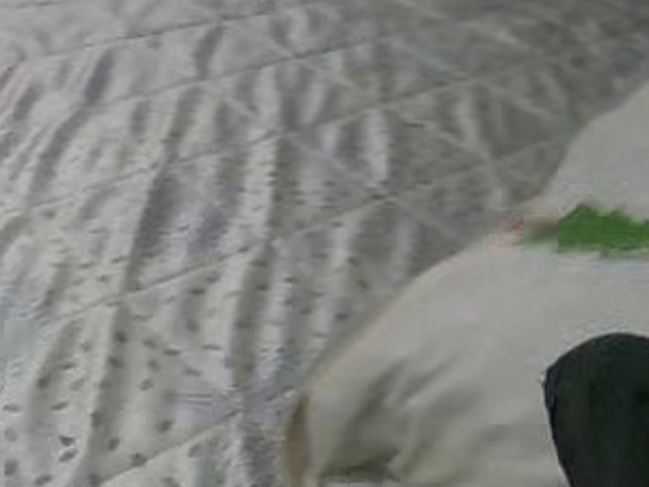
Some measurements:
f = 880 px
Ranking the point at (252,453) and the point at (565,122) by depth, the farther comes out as the point at (565,122).
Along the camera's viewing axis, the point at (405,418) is 29.2 cm out.
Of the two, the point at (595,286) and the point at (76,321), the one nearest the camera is the point at (595,286).
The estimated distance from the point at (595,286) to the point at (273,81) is 43.5 cm.
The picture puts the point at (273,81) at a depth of 67.4 cm.
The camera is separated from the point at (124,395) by 38.7 cm.
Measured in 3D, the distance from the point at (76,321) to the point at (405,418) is 20.1 cm.
